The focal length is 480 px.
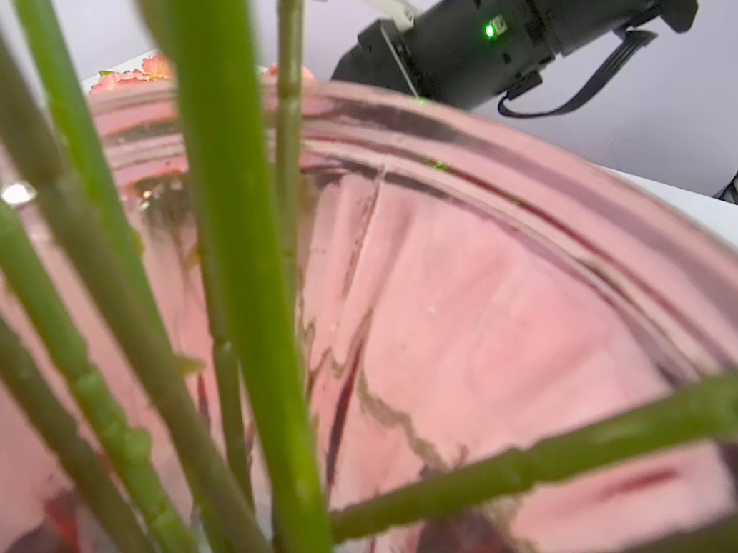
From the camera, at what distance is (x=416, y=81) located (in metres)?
0.259

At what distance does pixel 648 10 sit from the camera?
241 mm

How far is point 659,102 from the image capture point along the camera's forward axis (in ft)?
1.941

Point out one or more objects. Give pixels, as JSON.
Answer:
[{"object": "vase", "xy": [485, 328]}]

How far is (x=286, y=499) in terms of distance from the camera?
73 mm

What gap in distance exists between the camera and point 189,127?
0.121 feet

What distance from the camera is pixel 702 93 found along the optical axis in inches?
22.76

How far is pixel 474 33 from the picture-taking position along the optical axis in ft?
0.815

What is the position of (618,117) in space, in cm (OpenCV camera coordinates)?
(28.0, -17.6, 61.0)

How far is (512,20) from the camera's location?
243mm

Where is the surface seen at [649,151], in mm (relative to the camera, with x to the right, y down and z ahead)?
(318, -140, 627)
